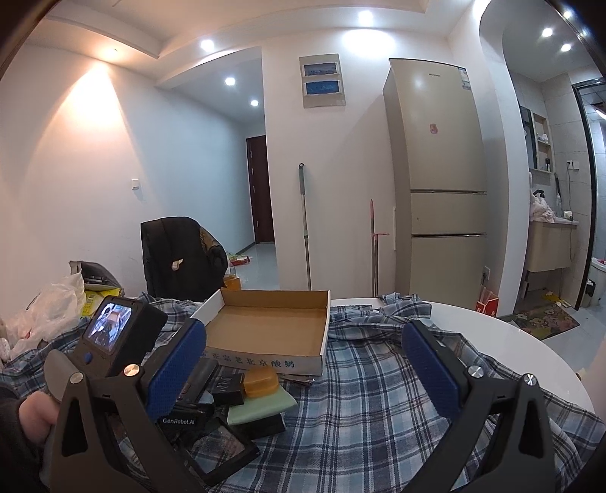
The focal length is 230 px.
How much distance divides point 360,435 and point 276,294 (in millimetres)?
328

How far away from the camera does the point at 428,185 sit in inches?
43.05

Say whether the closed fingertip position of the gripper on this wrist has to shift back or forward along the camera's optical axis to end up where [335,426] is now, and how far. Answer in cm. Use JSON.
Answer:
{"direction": "forward", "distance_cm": 7.0}

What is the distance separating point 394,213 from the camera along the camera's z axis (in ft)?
5.293

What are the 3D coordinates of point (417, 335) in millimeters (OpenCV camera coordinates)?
(51, 36, 89)

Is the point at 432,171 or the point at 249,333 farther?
the point at 432,171

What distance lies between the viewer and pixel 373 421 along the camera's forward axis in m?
0.200

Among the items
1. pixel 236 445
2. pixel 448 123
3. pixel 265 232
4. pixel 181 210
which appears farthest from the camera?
pixel 265 232

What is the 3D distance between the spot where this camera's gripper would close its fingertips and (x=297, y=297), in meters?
0.341

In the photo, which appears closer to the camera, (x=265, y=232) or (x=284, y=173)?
(x=284, y=173)

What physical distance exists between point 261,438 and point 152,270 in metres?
1.572

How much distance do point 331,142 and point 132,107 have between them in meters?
1.919

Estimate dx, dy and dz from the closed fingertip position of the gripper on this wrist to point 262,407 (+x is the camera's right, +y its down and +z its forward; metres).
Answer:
(-0.040, 0.113, 0.058)

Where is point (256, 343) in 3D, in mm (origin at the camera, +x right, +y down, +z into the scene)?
(-77, 150, 365)

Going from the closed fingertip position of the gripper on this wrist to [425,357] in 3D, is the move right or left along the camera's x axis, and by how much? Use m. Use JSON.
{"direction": "right", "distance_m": 0.050}

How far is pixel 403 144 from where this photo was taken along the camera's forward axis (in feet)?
3.649

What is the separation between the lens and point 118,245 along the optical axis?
1513mm

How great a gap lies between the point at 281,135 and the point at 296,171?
319 millimetres

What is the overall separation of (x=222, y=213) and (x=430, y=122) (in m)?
3.105

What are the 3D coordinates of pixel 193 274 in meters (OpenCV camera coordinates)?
(-0.730, 0.143, 1.449)

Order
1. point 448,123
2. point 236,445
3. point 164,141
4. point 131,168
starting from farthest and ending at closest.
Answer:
point 164,141 → point 131,168 → point 448,123 → point 236,445

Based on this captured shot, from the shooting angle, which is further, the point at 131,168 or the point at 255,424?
the point at 131,168

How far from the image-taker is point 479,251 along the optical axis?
111.2cm

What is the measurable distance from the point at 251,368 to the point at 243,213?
4133 millimetres

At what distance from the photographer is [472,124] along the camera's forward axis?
92.1 cm

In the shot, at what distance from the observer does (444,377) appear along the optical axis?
0.207 feet

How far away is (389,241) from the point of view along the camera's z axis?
5.454 feet
